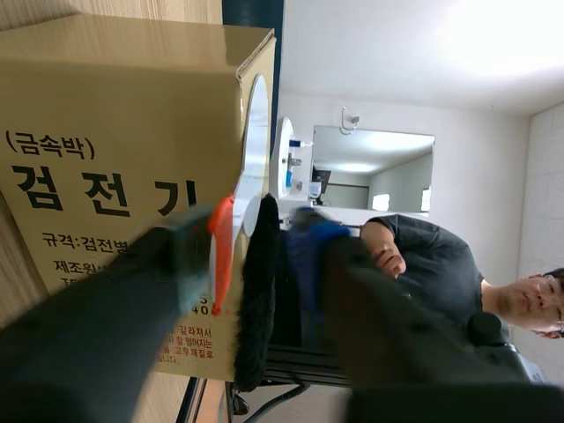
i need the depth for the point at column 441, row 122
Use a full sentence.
Relative to the camera, the point at column 441, row 122 sits at a depth of 2646 mm.
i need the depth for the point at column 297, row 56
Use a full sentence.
Relative to the camera, the point at column 297, row 56 sits at a depth of 2127 mm.
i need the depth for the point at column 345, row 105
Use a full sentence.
Relative to the camera, the point at column 345, row 105 sits at a depth of 2700 mm.
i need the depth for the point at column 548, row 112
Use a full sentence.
Relative to the camera, the point at column 548, row 112 sits at a depth of 2424 mm.
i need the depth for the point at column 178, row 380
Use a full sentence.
Relative to the camera, the point at column 178, row 380 sits at a depth of 423 mm.
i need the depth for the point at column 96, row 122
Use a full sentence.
Relative to the camera, the point at column 96, row 122 sits at a depth of 118 mm.
